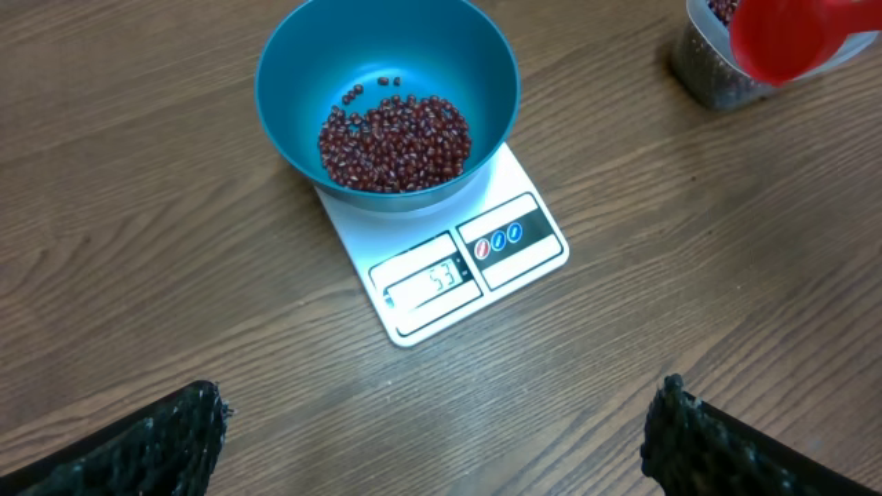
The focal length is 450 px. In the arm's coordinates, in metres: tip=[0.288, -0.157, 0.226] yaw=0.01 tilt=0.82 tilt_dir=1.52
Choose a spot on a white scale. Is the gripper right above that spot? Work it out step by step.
White scale: pixel (448, 255)
Where the gripper would land: (419, 416)
Offset right in the image ~ 0.018 m
Offset up in the image ~ 0.113 m
Image right, in the arm's axes = (cos(yaw), sin(yaw)) = (cos(0.01), sin(0.01)) = (1.000, 0.010)
Image up, in the arm's axes = (-sin(yaw), cos(yaw)) = (-0.010, 1.000)
Move = offset right * image right + offset up * image up = 0.018 * (1.000, 0.010) + 0.113 * (-0.010, 1.000) = (0.017, 0.113) m
New position = tip + move = (0.288, -0.157) + (0.017, 0.113) = (0.305, -0.044) m
Length of the move = sqrt(0.017**2 + 0.113**2) = 0.114 m
Lined up (within 0.02 m)? 0.114 >= 0.02, so no
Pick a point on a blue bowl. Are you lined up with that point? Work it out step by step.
Blue bowl: pixel (345, 43)
Where the gripper would land: (419, 416)
Offset right in the image ~ -0.063 m
Offset up in the image ~ 0.261 m
Image right, in the arm's axes = (cos(yaw), sin(yaw)) = (cos(0.01), sin(0.01)) = (1.000, 0.010)
Image up, in the arm's axes = (-sin(yaw), cos(yaw)) = (-0.010, 1.000)
Move = offset right * image right + offset up * image up = -0.063 * (1.000, 0.010) + 0.261 * (-0.010, 1.000) = (-0.066, 0.260) m
New position = tip + move = (0.288, -0.157) + (-0.066, 0.260) = (0.222, 0.103) m
Length of the move = sqrt((-0.066)**2 + 0.260**2) = 0.268 m
Lined up (within 0.02 m)? 0.268 >= 0.02, so no
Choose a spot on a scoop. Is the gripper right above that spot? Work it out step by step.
Scoop: pixel (788, 33)
Where the gripper would land: (419, 416)
Offset right in the image ~ 0.221 m
Offset up in the image ~ 0.223 m
Image right, in the arm's axes = (cos(yaw), sin(yaw)) = (cos(0.01), sin(0.01)) = (1.000, 0.010)
Image up, in the arm's axes = (-sin(yaw), cos(yaw)) = (-0.010, 1.000)
Move = offset right * image right + offset up * image up = 0.221 * (1.000, 0.010) + 0.223 * (-0.010, 1.000) = (0.219, 0.225) m
New position = tip + move = (0.288, -0.157) + (0.219, 0.225) = (0.507, 0.068) m
Length of the move = sqrt(0.219**2 + 0.225**2) = 0.314 m
Lined up (within 0.02 m)? 0.314 >= 0.02, so no
